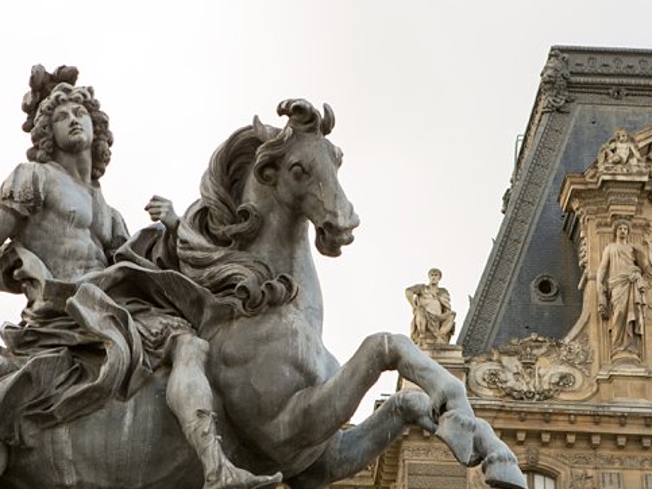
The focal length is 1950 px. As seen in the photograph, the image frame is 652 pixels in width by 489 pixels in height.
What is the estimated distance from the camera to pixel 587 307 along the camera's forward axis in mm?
41381

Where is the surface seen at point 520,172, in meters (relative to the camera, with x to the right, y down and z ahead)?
(4.68, -1.74, 47.20)

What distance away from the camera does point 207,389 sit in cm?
678

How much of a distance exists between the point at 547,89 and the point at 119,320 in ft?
134

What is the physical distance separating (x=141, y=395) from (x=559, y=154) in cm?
4025

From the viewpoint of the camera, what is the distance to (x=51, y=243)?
7474 millimetres

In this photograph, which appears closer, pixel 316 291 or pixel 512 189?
pixel 316 291

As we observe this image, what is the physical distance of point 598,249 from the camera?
41571 mm

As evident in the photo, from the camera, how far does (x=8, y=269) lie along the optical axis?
748 centimetres

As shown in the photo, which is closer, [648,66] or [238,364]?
[238,364]

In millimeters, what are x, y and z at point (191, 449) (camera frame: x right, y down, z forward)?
(-479, 726, 6895)

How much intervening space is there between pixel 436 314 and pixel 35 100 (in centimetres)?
3275

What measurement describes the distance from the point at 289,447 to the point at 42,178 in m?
1.48

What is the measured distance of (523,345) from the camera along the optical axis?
4047cm

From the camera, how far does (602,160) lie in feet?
137

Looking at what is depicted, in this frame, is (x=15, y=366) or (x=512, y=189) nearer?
(x=15, y=366)

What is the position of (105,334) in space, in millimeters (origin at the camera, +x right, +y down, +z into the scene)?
(-782, 319, 6904)

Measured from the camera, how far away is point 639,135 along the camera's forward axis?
4194cm

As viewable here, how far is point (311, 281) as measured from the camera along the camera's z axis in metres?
7.24

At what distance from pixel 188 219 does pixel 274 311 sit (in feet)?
1.81

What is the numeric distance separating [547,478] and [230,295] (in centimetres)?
3272
